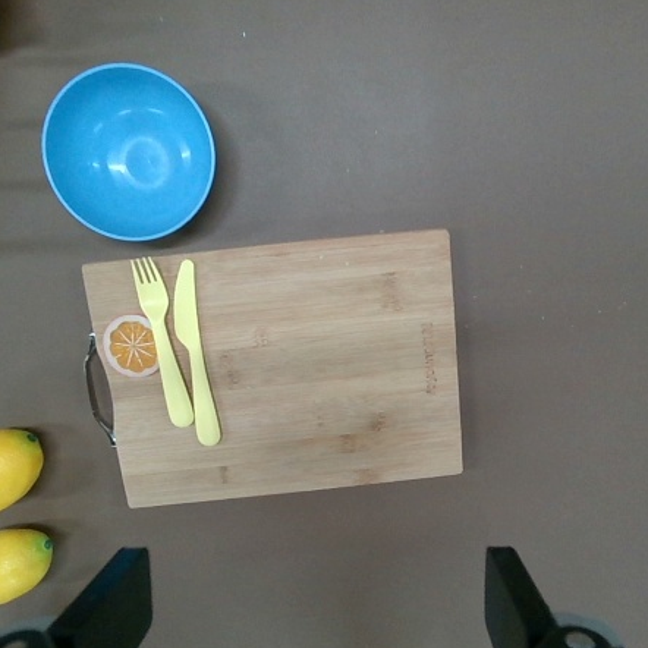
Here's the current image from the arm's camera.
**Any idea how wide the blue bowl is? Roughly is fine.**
13 centimetres

